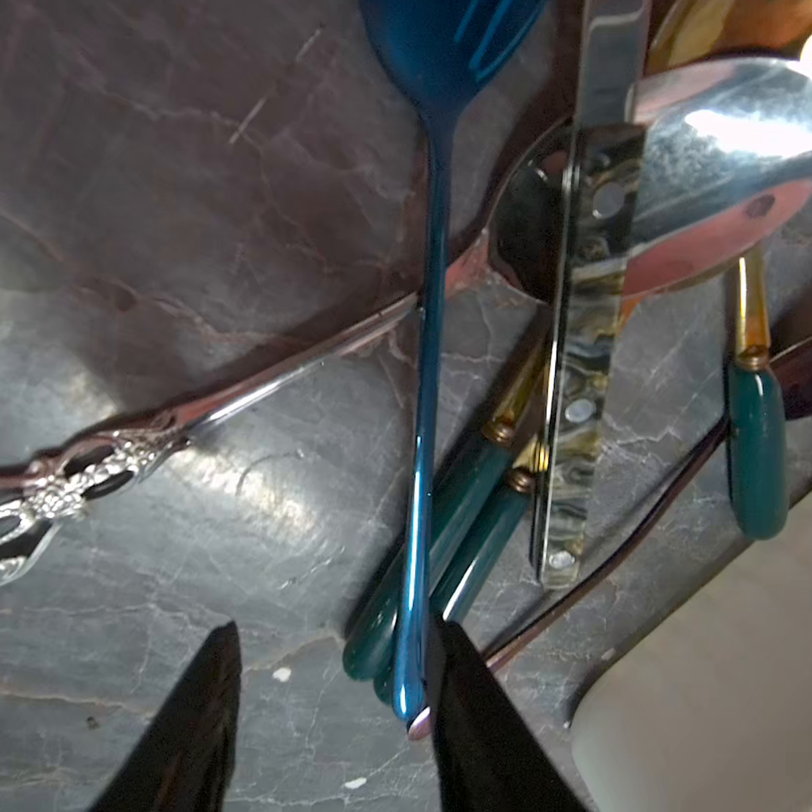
the silver spoon near [741, 154] lateral displacement (centimetres): right 7.7
measured depth of the silver spoon near [741, 154] (centimetres): 9.4
